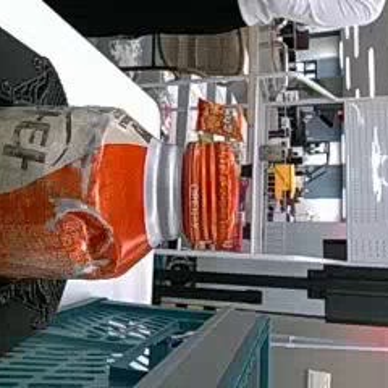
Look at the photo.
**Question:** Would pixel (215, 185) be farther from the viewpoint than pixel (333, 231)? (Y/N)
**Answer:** N

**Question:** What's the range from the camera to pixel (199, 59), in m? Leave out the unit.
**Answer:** 2.07

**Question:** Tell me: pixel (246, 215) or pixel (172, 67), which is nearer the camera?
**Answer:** pixel (246, 215)

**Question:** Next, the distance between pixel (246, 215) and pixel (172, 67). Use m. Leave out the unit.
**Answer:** 0.89

